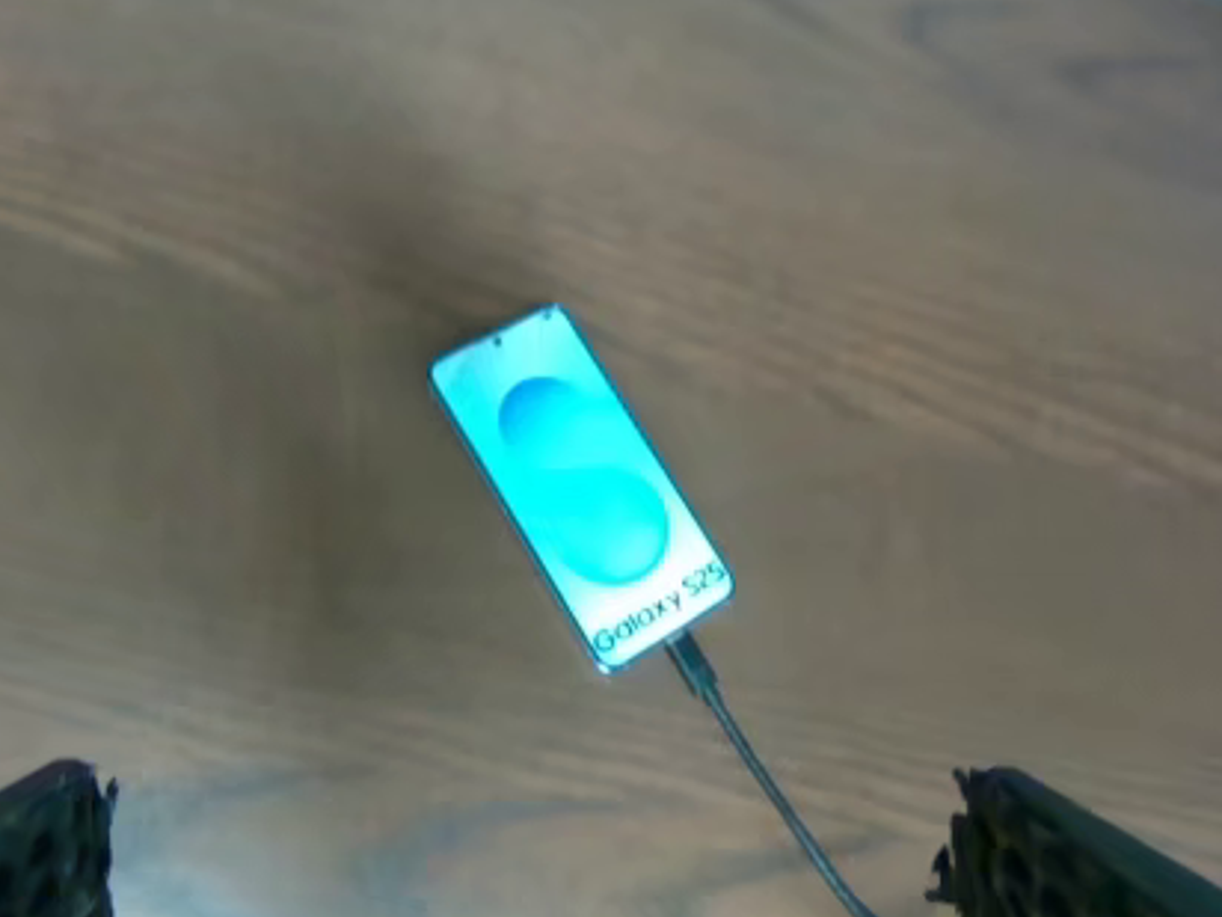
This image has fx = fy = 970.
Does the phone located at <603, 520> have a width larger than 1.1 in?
Yep
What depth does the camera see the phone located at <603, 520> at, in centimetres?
~39.3 cm
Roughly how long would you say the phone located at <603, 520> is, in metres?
~0.145 m
